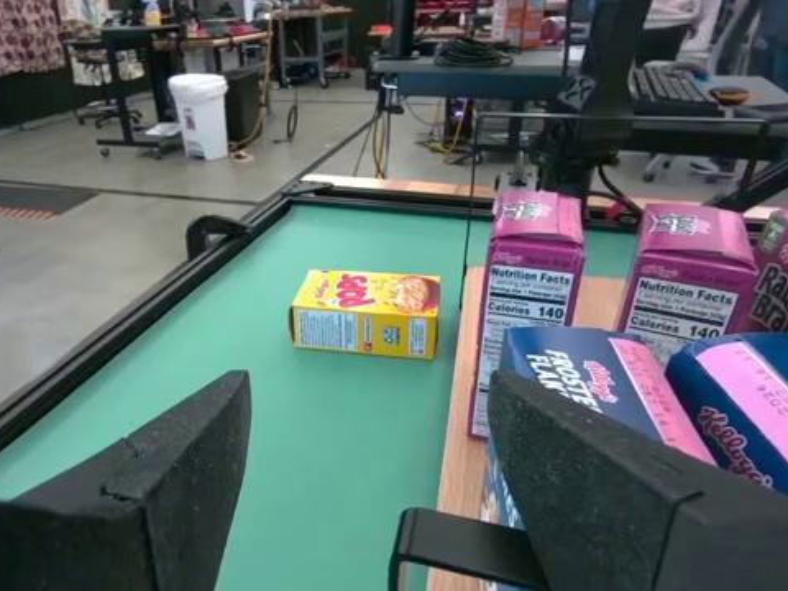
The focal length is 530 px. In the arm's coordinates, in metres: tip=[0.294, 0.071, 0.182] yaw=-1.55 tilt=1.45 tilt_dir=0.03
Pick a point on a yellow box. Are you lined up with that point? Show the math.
Yellow box: at (366, 316)
Spot straight below the gripper: below the image
Error right in the image ≈ 0.019 m
Error up in the image ≈ 0.290 m
Image right, in the arm's axes = (cos(yaw), sin(yaw)) = (cos(-1.55), sin(-1.55)) = (0.021, -1.000)
Image up, in the arm's axes = (-sin(yaw), cos(yaw)) = (1.000, 0.021)
Move = error right × image right + error up × image up = 0.019 × (0.021, -1.000) + 0.290 × (1.000, 0.021) = (0.290, -0.013) m
Goal = tip + move = (0.294, 0.071) + (0.290, -0.013) = (0.584, 0.058) m
Length of the move = √(0.290² + (-0.013)²) = 0.290 m
Lined up (within 0.02 m)? 0.290 ≥ 0.02, so no
